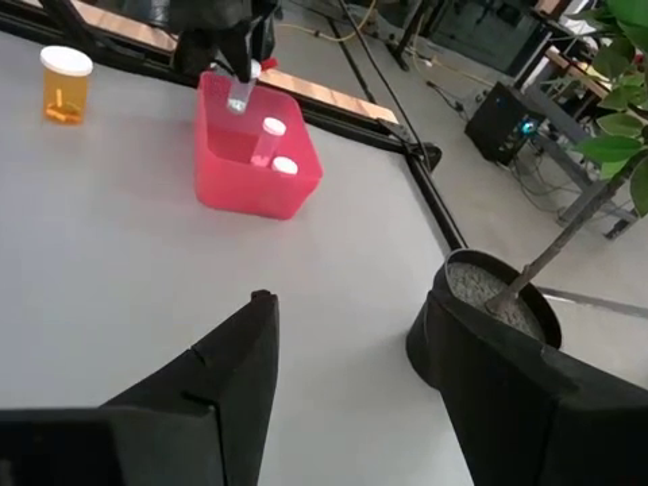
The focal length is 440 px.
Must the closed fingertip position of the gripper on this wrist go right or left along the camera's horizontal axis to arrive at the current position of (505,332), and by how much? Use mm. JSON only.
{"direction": "right", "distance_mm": 24}

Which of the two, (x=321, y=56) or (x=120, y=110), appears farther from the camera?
(x=321, y=56)

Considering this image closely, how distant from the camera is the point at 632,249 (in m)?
3.224

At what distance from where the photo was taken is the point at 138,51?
0.591 m

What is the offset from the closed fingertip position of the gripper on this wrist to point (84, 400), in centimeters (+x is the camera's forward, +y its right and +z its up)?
(16.9, -16.3, -8.3)

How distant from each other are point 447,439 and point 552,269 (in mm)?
2413

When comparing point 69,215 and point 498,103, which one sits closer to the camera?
point 69,215

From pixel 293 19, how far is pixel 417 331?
3936 millimetres

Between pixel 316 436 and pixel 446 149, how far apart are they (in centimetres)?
305.3

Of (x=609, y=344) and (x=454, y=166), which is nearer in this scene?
(x=609, y=344)

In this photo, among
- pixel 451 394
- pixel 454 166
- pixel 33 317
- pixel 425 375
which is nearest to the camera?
pixel 451 394

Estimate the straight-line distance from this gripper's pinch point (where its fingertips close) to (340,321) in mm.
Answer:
317

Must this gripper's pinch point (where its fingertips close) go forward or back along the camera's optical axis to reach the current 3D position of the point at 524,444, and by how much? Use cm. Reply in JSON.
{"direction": "back", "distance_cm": 4.3}

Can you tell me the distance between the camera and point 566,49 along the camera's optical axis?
3505mm

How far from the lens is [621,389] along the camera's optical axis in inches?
2.40

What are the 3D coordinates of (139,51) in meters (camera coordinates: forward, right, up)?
(0.594, -0.252, 0.261)

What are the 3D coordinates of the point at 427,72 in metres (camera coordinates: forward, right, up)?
(4.224, 0.995, 1.648)

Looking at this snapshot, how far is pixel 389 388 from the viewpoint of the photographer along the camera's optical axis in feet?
1.282

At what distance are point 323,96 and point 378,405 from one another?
21.56 inches

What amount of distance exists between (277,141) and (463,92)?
162.30 inches

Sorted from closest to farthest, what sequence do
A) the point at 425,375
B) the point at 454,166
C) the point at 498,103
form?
the point at 425,375 → the point at 454,166 → the point at 498,103

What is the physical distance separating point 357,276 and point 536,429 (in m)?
0.417

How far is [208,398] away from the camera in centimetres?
6.1

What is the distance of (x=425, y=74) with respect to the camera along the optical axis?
13.694 feet

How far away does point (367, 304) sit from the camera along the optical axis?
0.455m

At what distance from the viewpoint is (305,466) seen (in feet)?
1.017

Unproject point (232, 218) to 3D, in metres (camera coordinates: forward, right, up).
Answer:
(0.463, -0.096, 0.026)
